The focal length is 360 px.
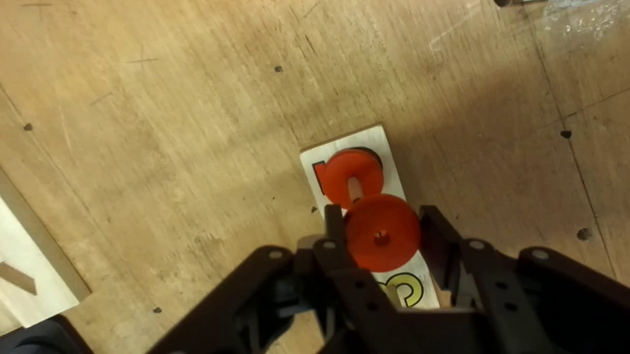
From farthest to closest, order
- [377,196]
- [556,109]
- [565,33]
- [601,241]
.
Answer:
1. [601,241]
2. [556,109]
3. [565,33]
4. [377,196]

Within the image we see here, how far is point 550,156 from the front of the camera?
22.4 cm

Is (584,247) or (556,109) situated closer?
(556,109)

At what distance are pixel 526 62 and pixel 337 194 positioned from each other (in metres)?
0.14

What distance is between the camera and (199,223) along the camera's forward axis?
249 mm

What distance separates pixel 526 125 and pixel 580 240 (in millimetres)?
89

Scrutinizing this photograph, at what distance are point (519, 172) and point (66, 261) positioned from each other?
1.038ft

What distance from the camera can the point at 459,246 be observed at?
12.6cm

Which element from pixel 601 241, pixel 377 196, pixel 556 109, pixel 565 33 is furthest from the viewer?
pixel 601 241

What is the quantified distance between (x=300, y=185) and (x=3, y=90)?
20.0 cm

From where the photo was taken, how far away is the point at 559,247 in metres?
0.24

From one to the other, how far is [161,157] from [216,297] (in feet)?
0.54

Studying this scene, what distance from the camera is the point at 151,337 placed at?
0.908 feet

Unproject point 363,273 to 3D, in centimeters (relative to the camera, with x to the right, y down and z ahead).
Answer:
(1.3, 2.7, 10.2)

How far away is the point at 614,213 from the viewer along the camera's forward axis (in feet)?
0.76

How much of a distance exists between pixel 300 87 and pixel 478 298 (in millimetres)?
163

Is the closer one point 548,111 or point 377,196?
point 377,196

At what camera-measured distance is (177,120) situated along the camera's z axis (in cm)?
23.0

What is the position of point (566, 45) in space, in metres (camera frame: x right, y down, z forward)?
(0.142, -0.076, 0.206)

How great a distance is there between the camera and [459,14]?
0.675ft

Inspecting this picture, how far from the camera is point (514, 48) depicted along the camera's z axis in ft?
0.69

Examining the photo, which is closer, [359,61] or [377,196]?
[377,196]

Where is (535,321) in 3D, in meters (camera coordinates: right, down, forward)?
(0.050, 0.033, 0.083)
